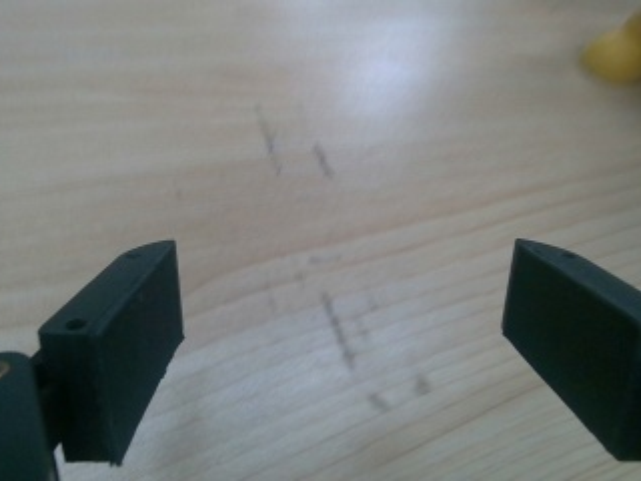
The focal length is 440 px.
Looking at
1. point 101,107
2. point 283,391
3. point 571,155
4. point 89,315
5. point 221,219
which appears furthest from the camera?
point 571,155

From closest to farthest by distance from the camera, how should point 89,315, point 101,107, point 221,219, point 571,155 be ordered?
1. point 89,315
2. point 221,219
3. point 101,107
4. point 571,155

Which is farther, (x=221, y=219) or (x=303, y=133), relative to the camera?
(x=303, y=133)

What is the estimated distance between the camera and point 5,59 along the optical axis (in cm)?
21.3

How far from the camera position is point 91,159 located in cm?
18.6

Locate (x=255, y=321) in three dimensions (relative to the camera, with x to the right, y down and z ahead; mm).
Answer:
(-24, 29, 157)

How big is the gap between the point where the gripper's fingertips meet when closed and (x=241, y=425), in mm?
63

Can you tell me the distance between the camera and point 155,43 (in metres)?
0.242

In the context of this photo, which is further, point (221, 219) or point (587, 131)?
point (587, 131)

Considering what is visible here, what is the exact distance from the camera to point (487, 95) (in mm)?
268

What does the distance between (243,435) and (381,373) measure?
52 millimetres

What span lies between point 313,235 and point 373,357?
0.056 m

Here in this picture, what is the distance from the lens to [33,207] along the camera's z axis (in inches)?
6.57

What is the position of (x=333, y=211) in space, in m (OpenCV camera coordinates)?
(0.005, -0.013, 0.193)

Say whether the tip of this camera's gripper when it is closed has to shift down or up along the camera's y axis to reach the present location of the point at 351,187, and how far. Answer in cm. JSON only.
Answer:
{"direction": "up", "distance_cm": 3.2}

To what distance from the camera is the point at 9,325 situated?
14.0cm

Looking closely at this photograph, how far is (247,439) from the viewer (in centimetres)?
13.4

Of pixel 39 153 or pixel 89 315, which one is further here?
pixel 39 153

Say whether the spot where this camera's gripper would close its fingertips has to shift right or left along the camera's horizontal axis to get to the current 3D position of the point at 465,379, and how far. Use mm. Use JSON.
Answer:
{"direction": "right", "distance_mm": 48}

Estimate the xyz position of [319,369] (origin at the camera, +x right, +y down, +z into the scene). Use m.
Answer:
(-0.001, 0.045, 0.151)

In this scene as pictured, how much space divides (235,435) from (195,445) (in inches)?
0.48

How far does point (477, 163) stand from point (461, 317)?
0.093 meters

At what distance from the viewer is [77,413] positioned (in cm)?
6.5

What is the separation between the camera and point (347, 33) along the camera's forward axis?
11.09 inches

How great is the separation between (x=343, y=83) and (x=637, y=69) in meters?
0.207

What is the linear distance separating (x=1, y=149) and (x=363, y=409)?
0.184 metres

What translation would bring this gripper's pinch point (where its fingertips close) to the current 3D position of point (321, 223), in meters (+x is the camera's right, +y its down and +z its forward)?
(-0.004, -0.015, 0.075)
